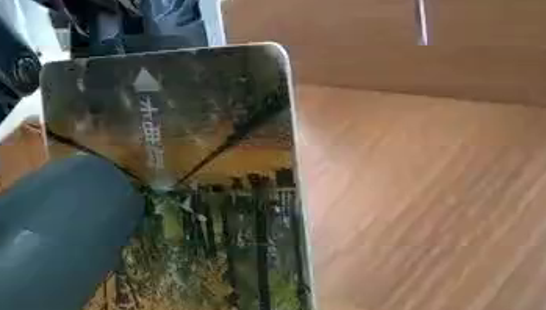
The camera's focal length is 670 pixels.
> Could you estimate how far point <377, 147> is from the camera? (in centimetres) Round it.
25 centimetres
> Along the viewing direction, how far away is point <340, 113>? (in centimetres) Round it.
28 centimetres
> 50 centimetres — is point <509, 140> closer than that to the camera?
Yes
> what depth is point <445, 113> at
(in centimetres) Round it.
25 centimetres
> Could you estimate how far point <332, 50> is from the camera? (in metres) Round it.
0.29 metres
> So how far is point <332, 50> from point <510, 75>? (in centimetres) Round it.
7 centimetres
